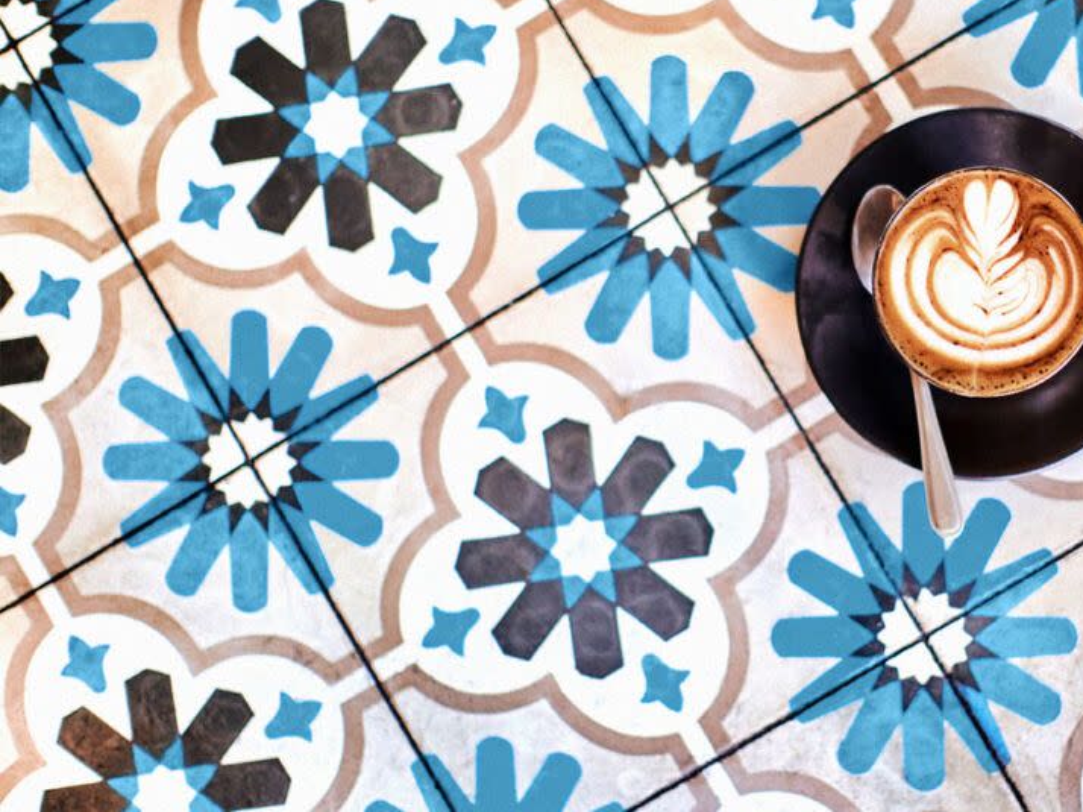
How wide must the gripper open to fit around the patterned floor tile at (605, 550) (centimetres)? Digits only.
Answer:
19.4
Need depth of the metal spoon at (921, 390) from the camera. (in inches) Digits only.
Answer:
27.4
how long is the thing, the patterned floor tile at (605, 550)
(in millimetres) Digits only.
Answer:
291
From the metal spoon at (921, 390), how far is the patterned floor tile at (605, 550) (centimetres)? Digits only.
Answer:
16.4
